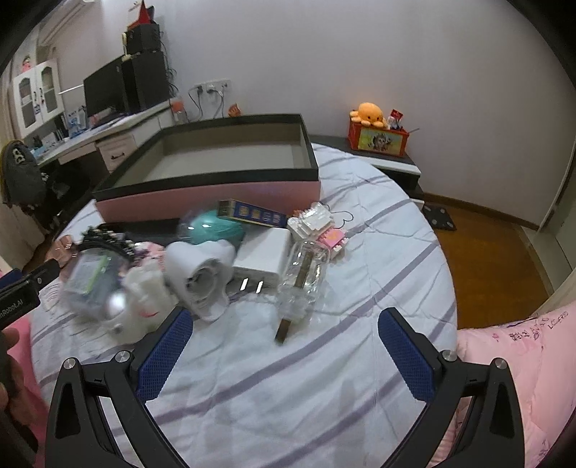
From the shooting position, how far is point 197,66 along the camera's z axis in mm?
970

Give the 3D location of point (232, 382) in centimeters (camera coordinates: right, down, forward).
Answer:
(-3.5, 9.0, 12.6)

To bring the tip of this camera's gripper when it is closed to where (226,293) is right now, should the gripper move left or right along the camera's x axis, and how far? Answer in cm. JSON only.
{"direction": "left", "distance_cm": 4.9}

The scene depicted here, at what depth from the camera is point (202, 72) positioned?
39.66 inches

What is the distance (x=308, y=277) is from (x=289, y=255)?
0.029 metres

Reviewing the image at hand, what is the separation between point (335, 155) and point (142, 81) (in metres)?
1.250

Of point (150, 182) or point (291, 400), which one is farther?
point (150, 182)

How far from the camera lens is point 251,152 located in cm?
35.6

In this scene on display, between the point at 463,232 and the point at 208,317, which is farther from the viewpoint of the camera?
the point at 463,232

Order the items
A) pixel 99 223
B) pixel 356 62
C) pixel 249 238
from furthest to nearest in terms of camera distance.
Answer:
pixel 356 62
pixel 99 223
pixel 249 238

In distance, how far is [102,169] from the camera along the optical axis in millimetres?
1550

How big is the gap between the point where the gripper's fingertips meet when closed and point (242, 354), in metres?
0.050

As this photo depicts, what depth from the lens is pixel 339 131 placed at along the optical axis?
1.257 meters

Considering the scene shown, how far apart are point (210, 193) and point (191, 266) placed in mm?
98

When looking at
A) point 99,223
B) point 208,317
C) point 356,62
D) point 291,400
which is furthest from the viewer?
point 356,62

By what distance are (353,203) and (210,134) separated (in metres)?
0.304

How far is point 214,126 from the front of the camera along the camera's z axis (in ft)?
1.199

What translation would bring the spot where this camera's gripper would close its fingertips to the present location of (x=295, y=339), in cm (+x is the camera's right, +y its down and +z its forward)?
(0.7, 2.9, 1.9)

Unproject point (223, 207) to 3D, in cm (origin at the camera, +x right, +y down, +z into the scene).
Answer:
(-5.0, -3.2, 17.6)

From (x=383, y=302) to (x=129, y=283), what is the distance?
7.63 inches

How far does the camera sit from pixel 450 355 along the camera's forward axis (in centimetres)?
6.0

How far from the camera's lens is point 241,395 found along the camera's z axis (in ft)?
0.392

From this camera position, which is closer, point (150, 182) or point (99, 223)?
point (150, 182)

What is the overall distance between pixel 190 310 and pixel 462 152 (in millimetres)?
1872

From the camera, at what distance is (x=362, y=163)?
1.086 feet

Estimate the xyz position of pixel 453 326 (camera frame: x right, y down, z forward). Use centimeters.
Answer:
(14.9, 7.1, 14.5)

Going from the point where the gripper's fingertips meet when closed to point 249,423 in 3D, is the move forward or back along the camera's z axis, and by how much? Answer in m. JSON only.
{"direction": "back", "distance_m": 0.023}
